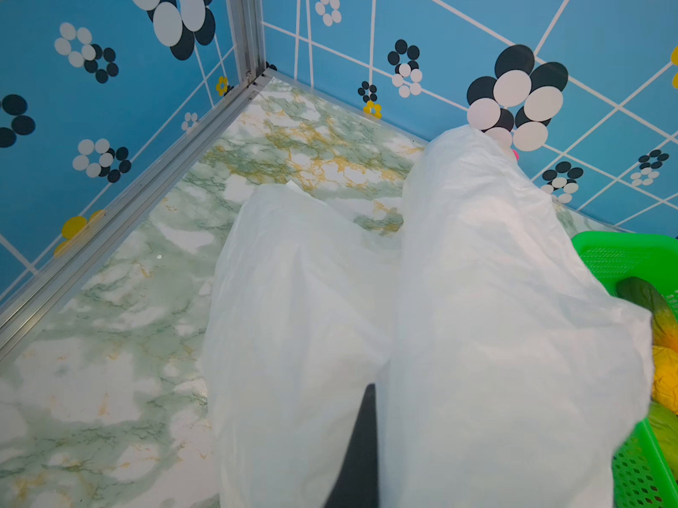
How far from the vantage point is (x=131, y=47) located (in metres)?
0.36

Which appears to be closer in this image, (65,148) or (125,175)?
(65,148)

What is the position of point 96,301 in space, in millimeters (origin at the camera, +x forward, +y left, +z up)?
(332, 241, -43)

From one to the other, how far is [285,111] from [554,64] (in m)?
0.42

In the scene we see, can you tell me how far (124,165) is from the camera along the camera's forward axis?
42.0cm

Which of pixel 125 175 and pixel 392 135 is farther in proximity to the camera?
pixel 392 135

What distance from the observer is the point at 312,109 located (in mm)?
496

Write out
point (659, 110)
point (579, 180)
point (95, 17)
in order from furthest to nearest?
point (579, 180) > point (659, 110) > point (95, 17)

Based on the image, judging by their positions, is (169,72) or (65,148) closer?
(65,148)

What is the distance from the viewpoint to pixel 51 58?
0.30 m

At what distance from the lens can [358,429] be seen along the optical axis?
7.6 cm

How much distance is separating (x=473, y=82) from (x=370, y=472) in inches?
20.45

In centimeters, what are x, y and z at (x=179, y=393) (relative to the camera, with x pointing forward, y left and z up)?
(30.5, 14.8, -12.3)

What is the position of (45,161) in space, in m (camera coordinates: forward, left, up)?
(0.336, 0.297, 0.091)

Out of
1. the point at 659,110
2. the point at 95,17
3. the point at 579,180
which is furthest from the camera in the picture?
the point at 579,180

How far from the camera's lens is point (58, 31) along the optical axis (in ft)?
0.96

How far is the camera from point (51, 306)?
33.1 centimetres

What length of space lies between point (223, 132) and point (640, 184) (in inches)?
27.96

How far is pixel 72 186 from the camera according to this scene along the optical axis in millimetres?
371

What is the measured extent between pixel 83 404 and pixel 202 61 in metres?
0.44

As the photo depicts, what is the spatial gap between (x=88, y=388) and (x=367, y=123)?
47.8 cm

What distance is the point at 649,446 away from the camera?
0.756 feet

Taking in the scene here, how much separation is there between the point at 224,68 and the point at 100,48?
0.692 feet
